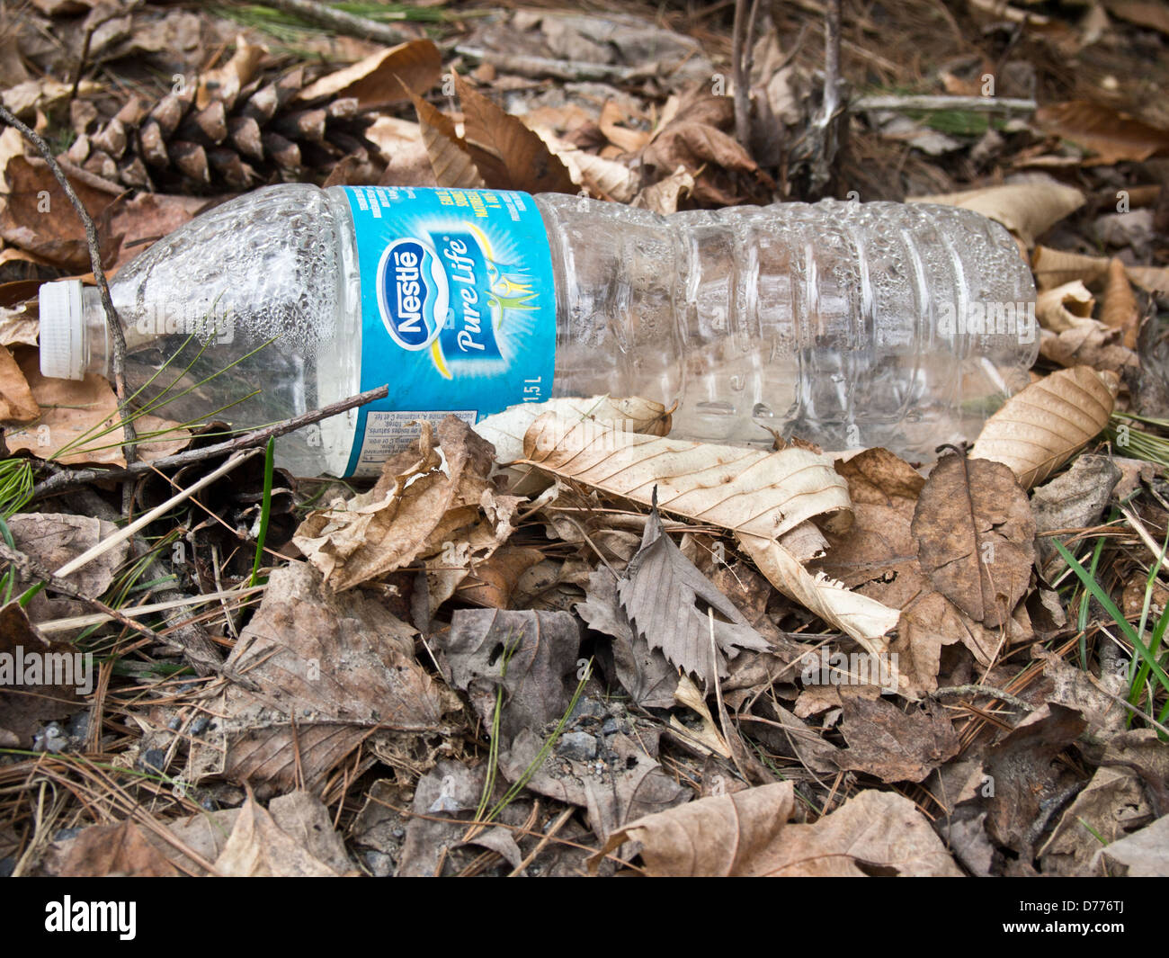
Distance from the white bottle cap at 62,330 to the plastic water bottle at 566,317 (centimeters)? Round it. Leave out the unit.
16

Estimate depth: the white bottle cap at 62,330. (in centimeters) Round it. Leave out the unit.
38

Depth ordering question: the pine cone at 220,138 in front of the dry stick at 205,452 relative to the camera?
no

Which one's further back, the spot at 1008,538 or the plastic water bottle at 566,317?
plastic water bottle at 566,317

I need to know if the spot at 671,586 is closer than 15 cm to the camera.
no

